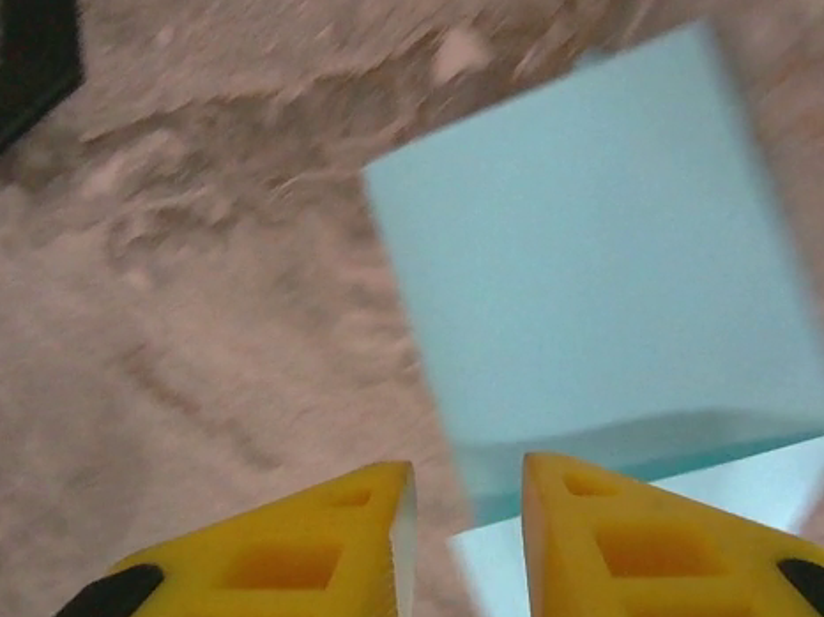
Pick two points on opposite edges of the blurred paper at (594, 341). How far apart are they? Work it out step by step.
Actual span ≈ 9.7 cm
Edge pixels: (437, 401), (798, 265)
Apparent span = √((798 − 437)² + (401 − 265)²) = 386 px
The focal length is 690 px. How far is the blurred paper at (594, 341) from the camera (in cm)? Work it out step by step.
Depth = focal length × actual span ÷ apparent span = 690 × 9.7 ÷ 386 = 17.3 cm
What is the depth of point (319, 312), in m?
0.252
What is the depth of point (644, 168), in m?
0.173
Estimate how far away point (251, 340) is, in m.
0.273
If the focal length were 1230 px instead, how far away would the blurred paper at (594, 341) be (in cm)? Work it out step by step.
Depth = focal length × actual span ÷ apparent span = 1230 × 9.7 ÷ 386 = 30.9 cm
